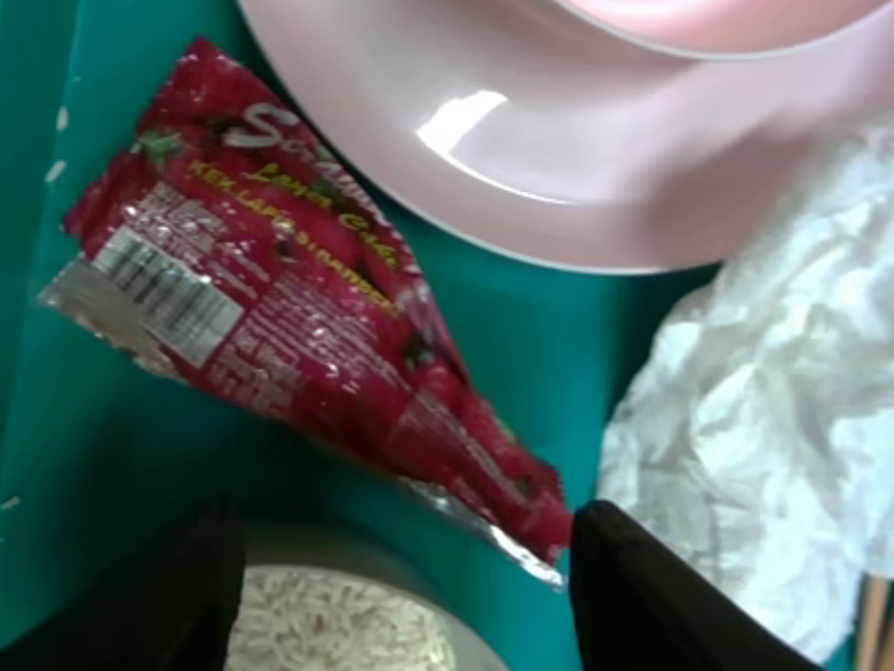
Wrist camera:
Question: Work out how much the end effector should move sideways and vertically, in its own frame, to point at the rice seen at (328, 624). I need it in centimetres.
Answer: To center the rice seen at (328, 624) on the tool axis, the gripper moves 2.1 cm to the left and 8.6 cm down.

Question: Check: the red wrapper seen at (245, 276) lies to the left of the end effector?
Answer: Yep.

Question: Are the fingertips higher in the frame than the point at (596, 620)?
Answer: Yep.

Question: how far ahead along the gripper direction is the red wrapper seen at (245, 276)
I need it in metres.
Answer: 0.075 m.

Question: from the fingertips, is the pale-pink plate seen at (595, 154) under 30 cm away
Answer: Yep.

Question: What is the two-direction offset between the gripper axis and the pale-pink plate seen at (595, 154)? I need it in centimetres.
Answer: In the tool frame, pointing the fingers straight at the pale-pink plate seen at (595, 154) calls for a shift of 4.6 cm to the right and 2.3 cm up.

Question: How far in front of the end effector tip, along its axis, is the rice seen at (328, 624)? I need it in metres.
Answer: 0.053 m in the pointing direction.

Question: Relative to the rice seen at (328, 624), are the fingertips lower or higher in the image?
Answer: In the image, the fingertips appear higher than the rice seen at (328, 624).

